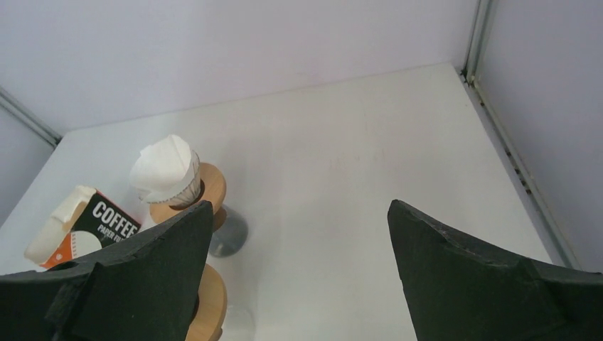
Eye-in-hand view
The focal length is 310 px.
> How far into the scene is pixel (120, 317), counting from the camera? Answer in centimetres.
Approximately 7.2 centimetres
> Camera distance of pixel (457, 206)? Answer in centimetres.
Approximately 50.2 centimetres
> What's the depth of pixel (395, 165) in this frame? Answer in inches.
Approximately 22.8 inches
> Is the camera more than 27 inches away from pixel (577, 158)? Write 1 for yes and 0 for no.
0
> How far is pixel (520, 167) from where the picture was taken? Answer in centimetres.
Approximately 54.5 centimetres
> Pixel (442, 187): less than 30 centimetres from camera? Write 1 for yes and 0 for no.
0
